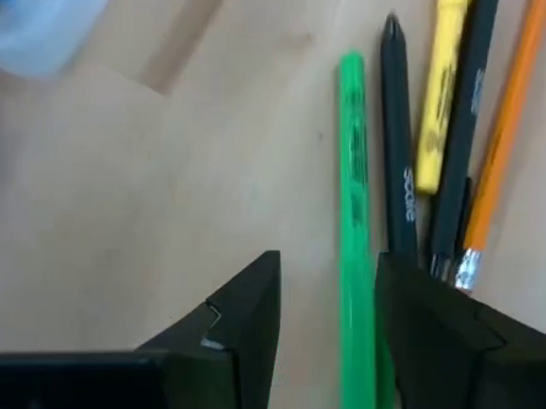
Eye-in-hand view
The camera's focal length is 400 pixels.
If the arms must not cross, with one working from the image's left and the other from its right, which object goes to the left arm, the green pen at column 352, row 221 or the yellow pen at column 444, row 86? The green pen
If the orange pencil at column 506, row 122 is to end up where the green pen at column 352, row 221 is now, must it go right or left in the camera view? Left
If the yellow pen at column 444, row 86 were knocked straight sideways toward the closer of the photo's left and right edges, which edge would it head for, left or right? Right
